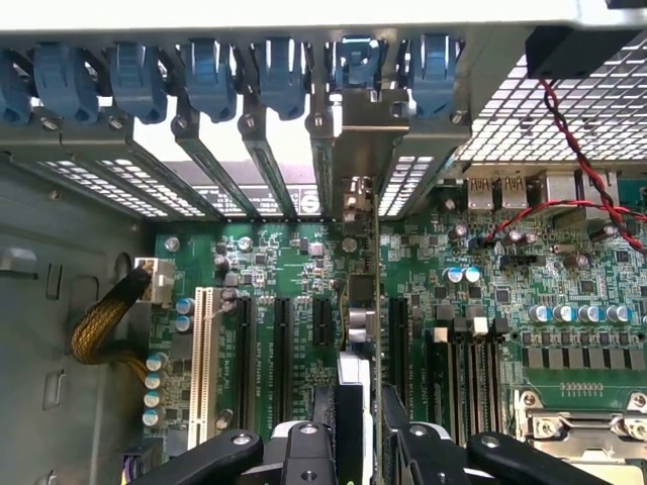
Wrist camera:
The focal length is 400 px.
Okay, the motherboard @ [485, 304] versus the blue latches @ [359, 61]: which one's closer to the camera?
The blue latches.
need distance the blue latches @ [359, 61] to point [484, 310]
15.8 cm.
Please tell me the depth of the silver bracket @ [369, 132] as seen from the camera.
11.6 cm.
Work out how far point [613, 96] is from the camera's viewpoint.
13.2 cm.
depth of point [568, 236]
22.0 cm.
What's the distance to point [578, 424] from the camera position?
20.1 cm.
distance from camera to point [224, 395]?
21.1 cm.
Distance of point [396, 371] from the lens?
20.9 cm.
